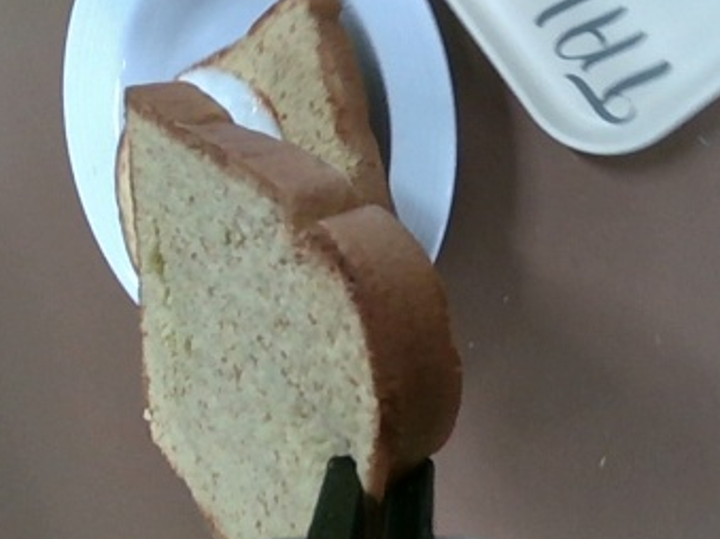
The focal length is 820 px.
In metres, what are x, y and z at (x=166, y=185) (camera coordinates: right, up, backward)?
(-0.047, 0.021, -0.204)

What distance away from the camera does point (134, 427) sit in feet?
1.613

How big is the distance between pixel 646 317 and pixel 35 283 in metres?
0.378

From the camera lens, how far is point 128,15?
1.266 feet

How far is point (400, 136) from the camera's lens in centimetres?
31.2

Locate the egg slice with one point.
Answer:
[238, 98]

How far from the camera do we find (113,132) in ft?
1.347

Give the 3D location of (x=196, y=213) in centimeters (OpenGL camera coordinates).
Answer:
(-3.7, 1.3, -19.3)

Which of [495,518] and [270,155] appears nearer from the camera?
[270,155]

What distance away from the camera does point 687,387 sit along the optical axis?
29.1 centimetres

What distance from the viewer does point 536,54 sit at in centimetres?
29.5

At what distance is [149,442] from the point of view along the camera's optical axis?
486 millimetres

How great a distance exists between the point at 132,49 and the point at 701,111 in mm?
262

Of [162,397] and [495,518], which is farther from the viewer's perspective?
[495,518]

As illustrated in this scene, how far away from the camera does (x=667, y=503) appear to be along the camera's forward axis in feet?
1.002

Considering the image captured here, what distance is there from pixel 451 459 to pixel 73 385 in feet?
0.867

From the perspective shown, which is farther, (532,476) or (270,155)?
(532,476)

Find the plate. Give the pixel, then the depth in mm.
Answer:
(158, 7), 380 mm

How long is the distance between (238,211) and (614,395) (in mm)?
189
